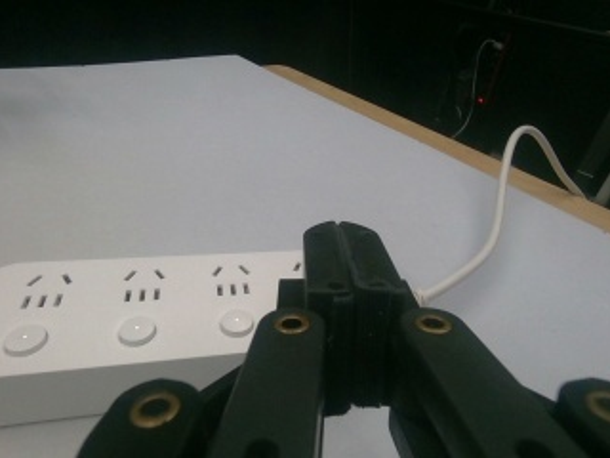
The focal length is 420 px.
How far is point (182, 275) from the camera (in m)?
0.207
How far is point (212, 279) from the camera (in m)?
0.207
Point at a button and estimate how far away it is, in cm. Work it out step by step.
Location: (25, 340)
Edge pixels: (4, 340), (46, 340)
Apparent size = 46 − 4 = 42 px
Actual size ≈ 1.6 cm
Distance from the camera = focal length × actual size ÷ apparent size = 420 × 1.6 ÷ 42 = 16.0 cm
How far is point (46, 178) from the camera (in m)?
0.325
